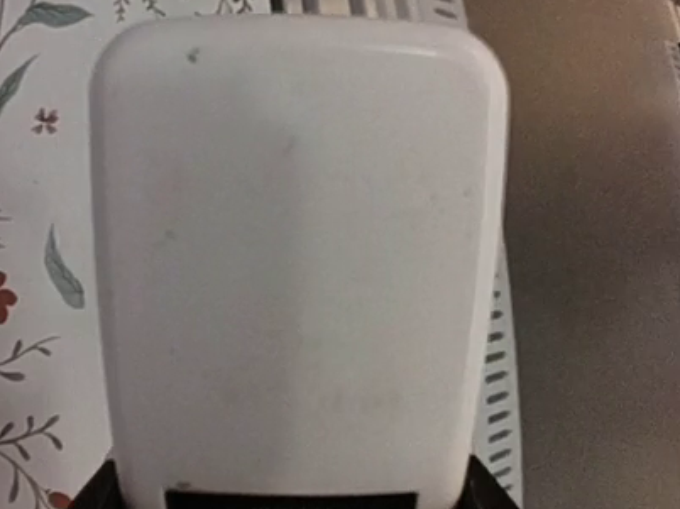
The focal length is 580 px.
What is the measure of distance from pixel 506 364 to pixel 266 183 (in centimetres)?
27.0

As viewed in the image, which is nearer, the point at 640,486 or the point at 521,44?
the point at 521,44

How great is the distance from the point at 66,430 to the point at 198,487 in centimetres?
13.7

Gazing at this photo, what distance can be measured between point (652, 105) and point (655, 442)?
291 mm

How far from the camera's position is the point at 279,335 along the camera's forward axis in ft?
0.238

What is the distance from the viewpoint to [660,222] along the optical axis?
1.447 feet

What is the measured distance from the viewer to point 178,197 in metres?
0.067

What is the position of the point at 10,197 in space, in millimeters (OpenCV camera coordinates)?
(-118, -19, 183)

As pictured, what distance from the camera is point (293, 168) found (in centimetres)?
6.7

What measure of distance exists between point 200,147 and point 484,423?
0.267 m

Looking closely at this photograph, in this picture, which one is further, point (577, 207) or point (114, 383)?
point (577, 207)

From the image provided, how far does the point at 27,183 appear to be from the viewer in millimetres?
187

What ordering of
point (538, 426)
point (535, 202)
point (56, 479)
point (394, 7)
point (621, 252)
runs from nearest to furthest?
point (56, 479) → point (394, 7) → point (538, 426) → point (535, 202) → point (621, 252)

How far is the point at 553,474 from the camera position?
325 millimetres

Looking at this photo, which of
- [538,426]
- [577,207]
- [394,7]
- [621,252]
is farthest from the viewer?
[621,252]

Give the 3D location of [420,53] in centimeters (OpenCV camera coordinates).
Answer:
(1.0, -2.4, 6.6)

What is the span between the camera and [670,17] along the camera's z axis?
0.541 meters

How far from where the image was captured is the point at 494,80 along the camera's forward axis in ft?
0.225

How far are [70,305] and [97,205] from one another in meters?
0.143

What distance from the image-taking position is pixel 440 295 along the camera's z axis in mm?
73

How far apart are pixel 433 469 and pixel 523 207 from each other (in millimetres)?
278

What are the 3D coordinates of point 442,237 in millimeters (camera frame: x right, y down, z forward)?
(13, -2, 71)

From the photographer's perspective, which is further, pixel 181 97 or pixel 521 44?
pixel 521 44
